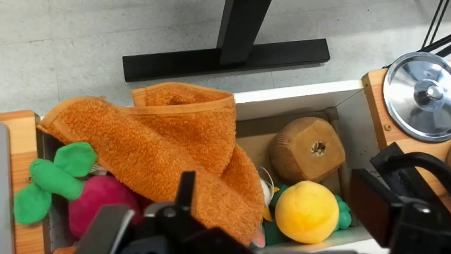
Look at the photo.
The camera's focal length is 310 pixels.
> Viewed in portrait after an anticlockwise quarter-turn, does the yellow plush toy lie toward the top or bottom?
top
> If an object sitting exactly at the photo's centre swapped places with the yellow plush toy, which way would that object move, left or right?
right
